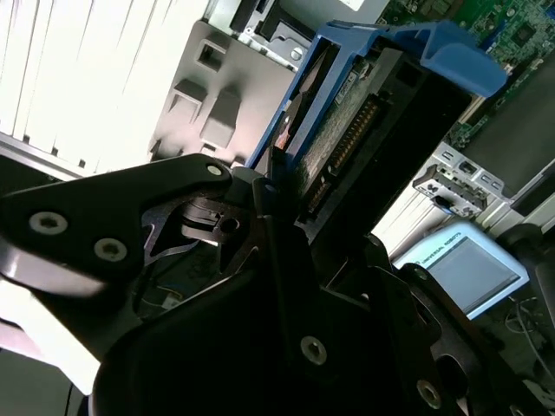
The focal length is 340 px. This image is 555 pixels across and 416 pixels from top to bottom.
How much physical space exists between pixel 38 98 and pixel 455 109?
0.533m

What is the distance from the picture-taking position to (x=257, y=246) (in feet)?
0.315

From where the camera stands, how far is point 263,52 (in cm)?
44.0

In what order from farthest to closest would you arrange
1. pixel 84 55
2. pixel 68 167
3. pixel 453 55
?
pixel 68 167, pixel 84 55, pixel 453 55

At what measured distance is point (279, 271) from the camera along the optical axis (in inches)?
3.26

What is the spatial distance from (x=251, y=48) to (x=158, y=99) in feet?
0.473

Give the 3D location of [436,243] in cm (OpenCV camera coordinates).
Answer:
(26.6, 6.2, 56.6)

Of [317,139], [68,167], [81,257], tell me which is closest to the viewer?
[81,257]

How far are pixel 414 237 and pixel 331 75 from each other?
52.3 centimetres

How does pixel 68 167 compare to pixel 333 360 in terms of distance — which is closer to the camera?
pixel 333 360

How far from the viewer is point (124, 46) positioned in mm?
429

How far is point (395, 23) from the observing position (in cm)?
40.6

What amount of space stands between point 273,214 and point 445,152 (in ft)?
0.911

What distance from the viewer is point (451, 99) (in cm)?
9.7

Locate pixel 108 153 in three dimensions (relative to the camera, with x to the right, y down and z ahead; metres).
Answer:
(-0.248, -0.078, 0.505)

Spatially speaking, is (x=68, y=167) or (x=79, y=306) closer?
(x=79, y=306)

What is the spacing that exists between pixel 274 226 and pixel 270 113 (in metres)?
0.398

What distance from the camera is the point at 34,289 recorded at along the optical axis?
6.5 centimetres

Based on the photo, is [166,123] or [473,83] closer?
[473,83]

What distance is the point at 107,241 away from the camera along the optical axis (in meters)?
0.071

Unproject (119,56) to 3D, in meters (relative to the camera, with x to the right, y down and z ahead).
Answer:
(-0.201, -0.192, 0.435)

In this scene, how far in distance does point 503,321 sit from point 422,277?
221.9cm

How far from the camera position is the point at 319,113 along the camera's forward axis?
14.1 cm
